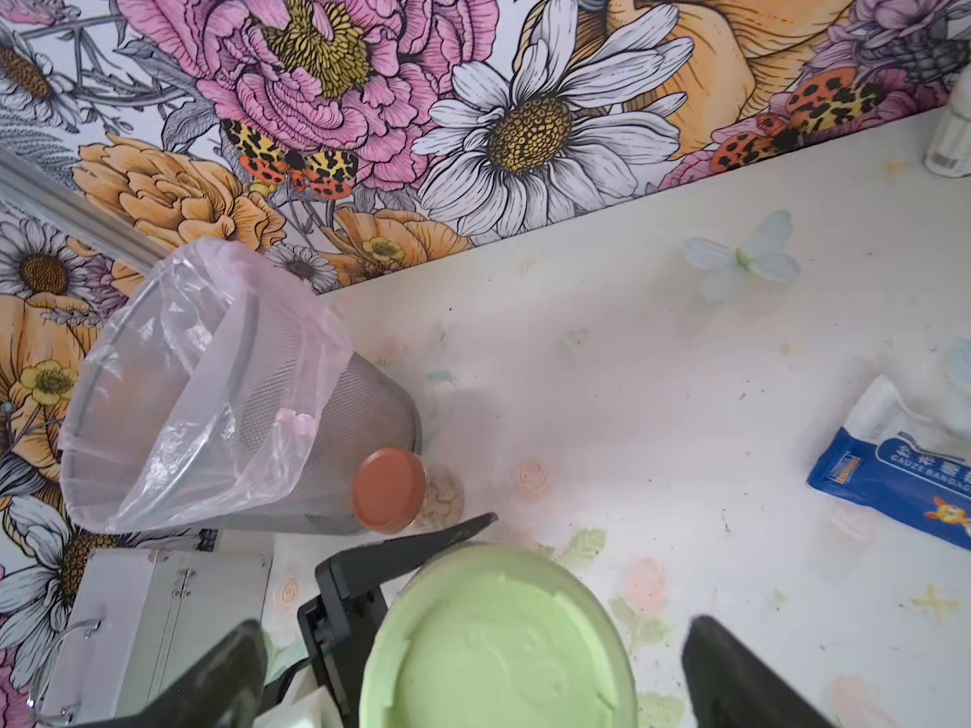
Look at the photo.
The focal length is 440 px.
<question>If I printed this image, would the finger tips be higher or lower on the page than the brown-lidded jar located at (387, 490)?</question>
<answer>lower</answer>
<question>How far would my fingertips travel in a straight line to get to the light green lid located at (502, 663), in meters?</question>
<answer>0.044</answer>
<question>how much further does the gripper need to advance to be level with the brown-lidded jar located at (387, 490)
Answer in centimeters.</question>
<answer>29.1</answer>
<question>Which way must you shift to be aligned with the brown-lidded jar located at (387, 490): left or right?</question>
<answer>left</answer>
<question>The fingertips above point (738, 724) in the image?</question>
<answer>yes</answer>
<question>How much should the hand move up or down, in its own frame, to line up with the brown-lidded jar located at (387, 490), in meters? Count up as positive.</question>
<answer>-0.199</answer>
